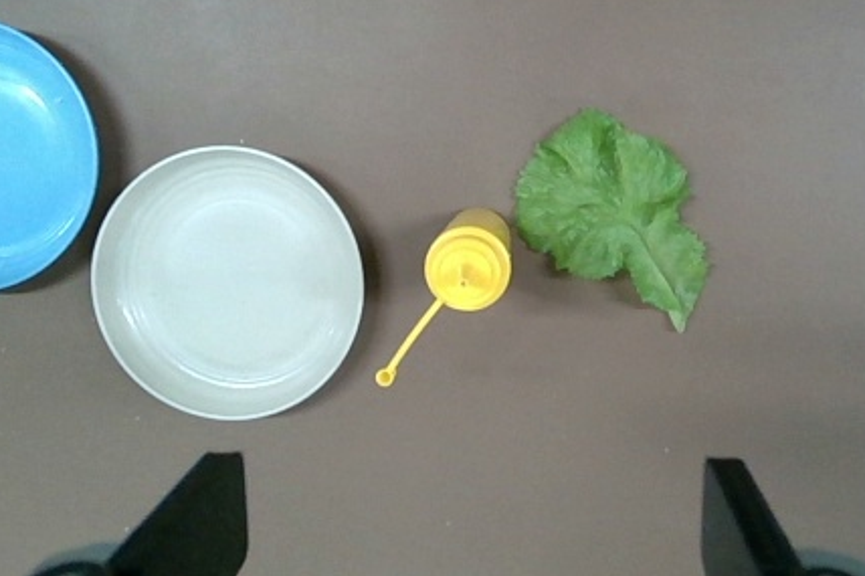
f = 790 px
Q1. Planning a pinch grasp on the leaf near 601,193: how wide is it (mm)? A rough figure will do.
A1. 144 millimetres

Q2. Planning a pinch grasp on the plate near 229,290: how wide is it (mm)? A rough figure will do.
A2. 195 millimetres

